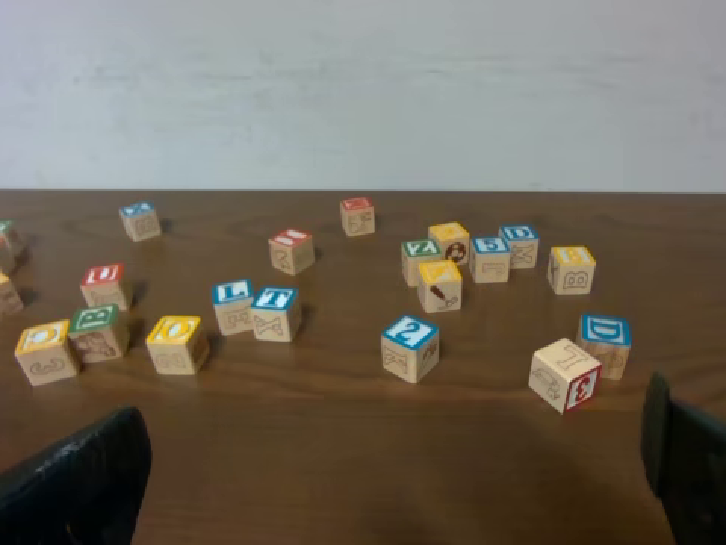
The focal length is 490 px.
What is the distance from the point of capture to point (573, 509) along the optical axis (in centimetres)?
24.7

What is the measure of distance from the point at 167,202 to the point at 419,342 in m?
0.434

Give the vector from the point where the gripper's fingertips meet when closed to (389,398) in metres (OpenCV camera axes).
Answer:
(0.012, 0.048, 0.227)

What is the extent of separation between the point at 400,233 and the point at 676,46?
34.7 centimetres

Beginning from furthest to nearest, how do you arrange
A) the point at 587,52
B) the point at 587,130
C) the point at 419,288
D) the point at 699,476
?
the point at 587,130
the point at 587,52
the point at 419,288
the point at 699,476

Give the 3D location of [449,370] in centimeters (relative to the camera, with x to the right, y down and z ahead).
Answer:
(6.1, 6.8, 34.1)

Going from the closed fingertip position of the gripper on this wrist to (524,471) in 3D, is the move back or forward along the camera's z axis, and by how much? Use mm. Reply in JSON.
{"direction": "forward", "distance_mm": 173}

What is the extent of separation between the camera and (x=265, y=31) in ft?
1.768

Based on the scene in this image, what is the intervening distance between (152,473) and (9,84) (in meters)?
0.562

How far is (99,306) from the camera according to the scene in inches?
15.08

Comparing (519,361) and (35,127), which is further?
(35,127)

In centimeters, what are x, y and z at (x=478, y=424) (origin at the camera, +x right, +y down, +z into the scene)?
(7.2, 9.4, 29.9)

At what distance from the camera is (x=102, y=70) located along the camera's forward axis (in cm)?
58.8

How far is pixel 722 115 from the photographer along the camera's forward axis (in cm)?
51.3

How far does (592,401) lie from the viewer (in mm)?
305

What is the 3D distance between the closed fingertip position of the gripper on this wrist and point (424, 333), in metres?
0.236

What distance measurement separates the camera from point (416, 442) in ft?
0.955

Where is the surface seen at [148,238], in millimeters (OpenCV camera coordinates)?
(-230, -37, 543)

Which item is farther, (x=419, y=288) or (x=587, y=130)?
(x=587, y=130)

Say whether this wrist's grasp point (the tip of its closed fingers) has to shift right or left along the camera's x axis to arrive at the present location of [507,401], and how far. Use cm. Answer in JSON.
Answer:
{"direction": "right", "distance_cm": 8.8}

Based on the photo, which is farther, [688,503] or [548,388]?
[548,388]

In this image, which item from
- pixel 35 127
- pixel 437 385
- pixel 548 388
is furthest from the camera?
pixel 35 127

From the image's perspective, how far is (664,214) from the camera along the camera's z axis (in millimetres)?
517

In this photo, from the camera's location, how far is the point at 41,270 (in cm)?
49.8

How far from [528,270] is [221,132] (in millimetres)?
401

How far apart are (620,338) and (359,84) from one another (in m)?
0.392

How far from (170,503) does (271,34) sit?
46.9 centimetres
